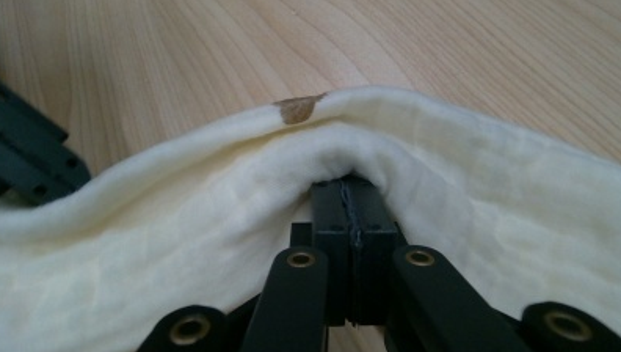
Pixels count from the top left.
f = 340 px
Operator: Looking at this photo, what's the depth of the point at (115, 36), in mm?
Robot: That's 163 mm.
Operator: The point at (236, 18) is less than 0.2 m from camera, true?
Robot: yep
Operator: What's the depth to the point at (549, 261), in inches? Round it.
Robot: It's about 3 in away.
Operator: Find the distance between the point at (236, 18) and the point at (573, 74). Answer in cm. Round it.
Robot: About 14 cm apart.
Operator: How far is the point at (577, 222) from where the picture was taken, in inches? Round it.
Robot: That's 4 in.
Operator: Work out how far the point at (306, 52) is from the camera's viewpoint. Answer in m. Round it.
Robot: 0.15 m or so.
